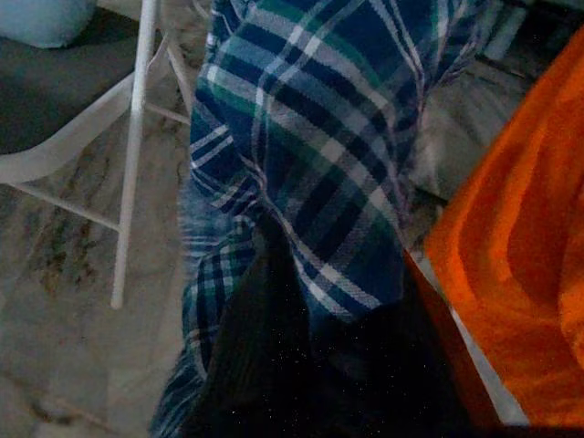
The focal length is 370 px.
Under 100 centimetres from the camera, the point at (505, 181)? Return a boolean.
True
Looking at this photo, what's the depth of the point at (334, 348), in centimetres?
5.9
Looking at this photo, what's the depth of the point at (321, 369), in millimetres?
58
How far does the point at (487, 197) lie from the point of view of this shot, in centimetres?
51.1
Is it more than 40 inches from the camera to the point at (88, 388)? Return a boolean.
False
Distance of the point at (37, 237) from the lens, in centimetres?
75.6
